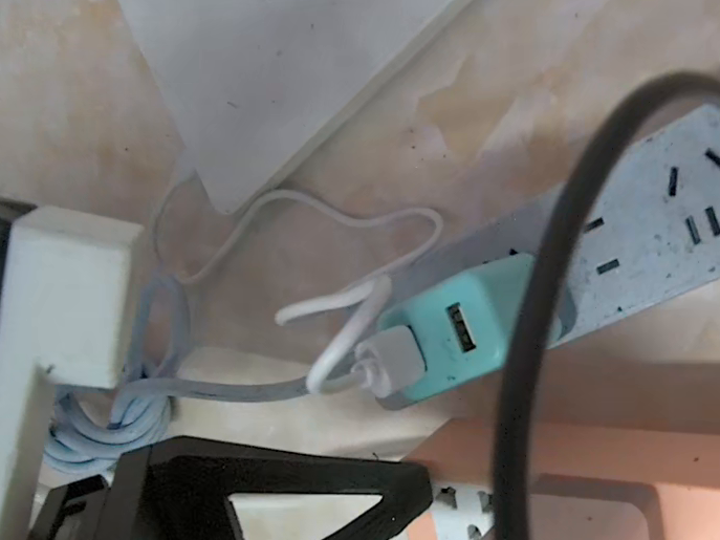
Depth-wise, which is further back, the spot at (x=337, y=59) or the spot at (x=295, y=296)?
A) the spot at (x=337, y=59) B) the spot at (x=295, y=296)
B
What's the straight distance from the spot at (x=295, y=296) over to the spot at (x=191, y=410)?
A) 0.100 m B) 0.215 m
A
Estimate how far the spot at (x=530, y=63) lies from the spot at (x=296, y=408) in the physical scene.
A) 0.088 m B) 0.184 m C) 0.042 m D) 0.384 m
B
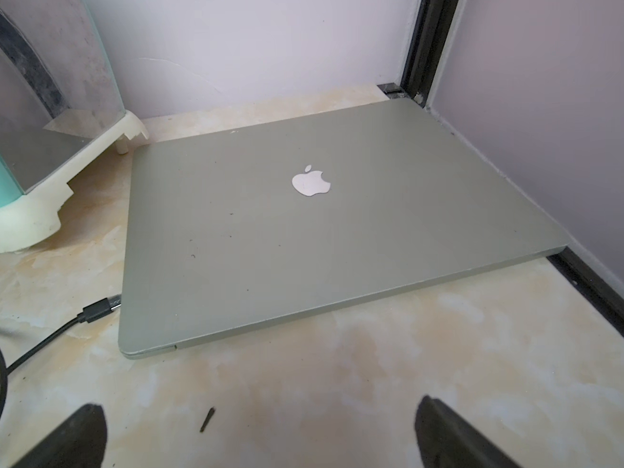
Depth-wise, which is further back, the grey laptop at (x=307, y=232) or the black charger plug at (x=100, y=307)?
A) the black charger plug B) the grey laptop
B
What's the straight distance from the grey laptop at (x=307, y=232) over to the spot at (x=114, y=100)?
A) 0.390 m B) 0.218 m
B
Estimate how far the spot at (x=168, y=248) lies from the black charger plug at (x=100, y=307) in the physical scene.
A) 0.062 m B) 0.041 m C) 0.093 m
A
